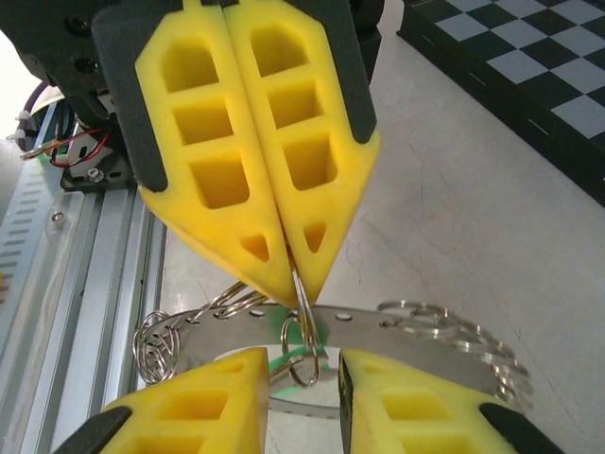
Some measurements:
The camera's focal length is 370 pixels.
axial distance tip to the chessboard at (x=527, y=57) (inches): 12.8
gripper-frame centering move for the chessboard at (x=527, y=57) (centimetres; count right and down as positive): (21.9, -6.4)
